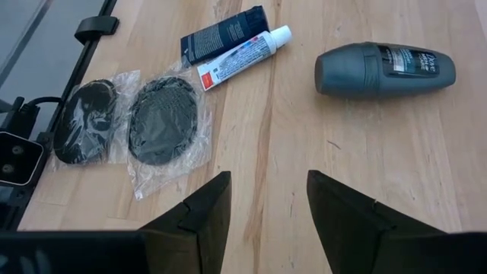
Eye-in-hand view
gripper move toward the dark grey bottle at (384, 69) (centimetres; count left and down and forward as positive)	(-9, -4, 10)
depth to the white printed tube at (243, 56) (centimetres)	24
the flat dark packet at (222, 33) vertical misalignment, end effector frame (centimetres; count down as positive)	-7
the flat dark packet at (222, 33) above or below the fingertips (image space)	above
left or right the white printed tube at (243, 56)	left
